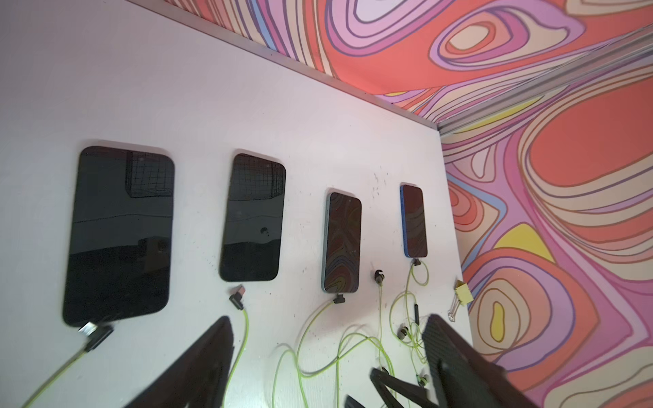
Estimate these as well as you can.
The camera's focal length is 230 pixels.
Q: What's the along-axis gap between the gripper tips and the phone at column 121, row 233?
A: Roughly 11.3 centimeters
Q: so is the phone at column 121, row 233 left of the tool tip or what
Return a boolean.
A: True
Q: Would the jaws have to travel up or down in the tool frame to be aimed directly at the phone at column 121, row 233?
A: Down
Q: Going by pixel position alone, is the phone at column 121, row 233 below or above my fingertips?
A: Above
